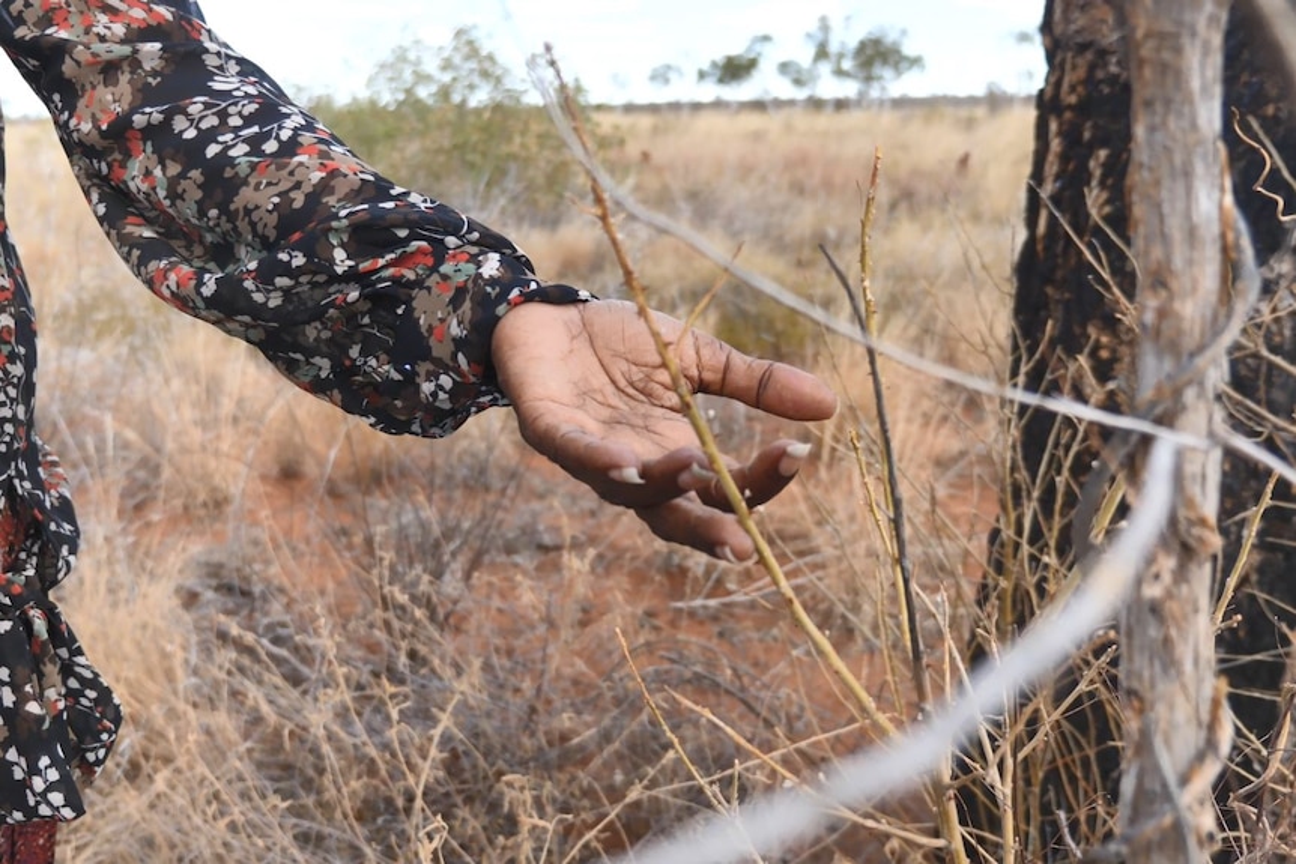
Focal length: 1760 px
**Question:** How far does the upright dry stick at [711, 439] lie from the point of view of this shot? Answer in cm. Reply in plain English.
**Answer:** In this image, the depth of the upright dry stick at [711, 439] is roughly 93.3 cm.

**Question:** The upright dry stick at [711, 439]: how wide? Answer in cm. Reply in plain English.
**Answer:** Edge to edge, the upright dry stick at [711, 439] spans 0.6 cm.

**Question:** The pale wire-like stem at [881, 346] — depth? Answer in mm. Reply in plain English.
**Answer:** The z-distance from the camera to the pale wire-like stem at [881, 346] is 772 mm.

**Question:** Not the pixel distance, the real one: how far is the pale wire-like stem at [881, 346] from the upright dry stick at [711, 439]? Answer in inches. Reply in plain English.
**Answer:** The 3D distance between the pale wire-like stem at [881, 346] and the upright dry stick at [711, 439] comes to 7.1 in.

